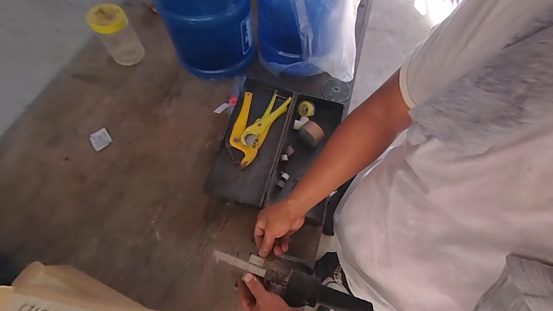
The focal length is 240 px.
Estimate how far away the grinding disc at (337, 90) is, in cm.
80.2
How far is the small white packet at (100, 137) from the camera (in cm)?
70.5
